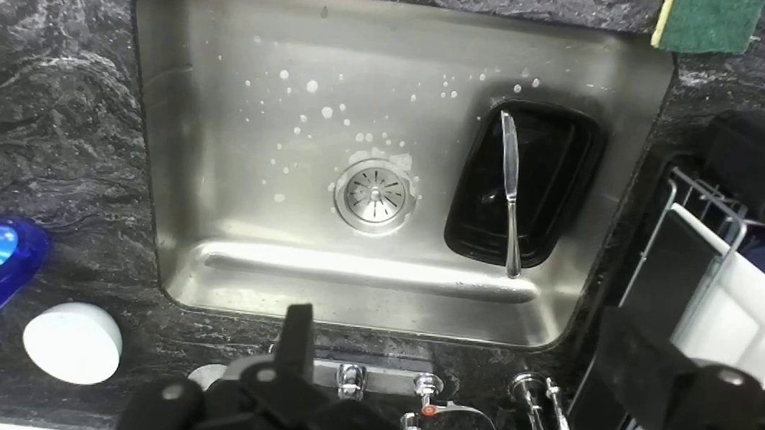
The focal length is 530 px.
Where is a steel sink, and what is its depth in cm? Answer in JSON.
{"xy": [226, 172], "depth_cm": 74.7}
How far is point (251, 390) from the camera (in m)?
0.11
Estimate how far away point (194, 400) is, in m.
0.10
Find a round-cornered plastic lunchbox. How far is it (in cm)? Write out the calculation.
Position in the image: (551, 168)
Edge pixels: (488, 263), (556, 107)
Size in the image = √((556 − 488)² + (263 − 107)²) = 170 px
Real size ≈ 23.1 cm
Distance from the camera = focal length × real size / size in the image = 530 × 23.1 / 170 = 72.0 cm
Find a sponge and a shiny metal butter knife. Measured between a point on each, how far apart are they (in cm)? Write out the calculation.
Sponge: pixel (714, 25), depth ≈ 46.7 cm
Shiny metal butter knife: pixel (510, 168), depth ≈ 70.5 cm
Difference across the image ≈ 14.2 cm
Depth difference = 70.5 − 46.7 = 23.8 cm
Distance = √(difference across the image² + depth difference²) = √(14.2² + 23.8²) = 27.7 cm
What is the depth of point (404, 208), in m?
0.76
